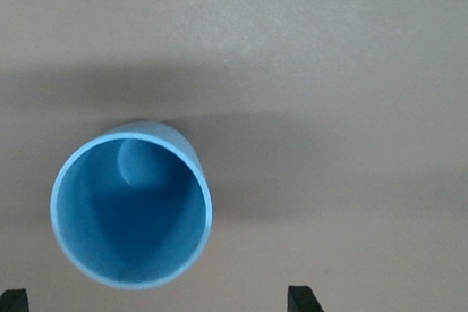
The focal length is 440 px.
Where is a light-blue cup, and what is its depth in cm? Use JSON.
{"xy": [130, 195], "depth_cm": 31.7}
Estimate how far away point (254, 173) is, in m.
0.317
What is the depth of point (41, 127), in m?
0.315
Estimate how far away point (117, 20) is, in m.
0.300
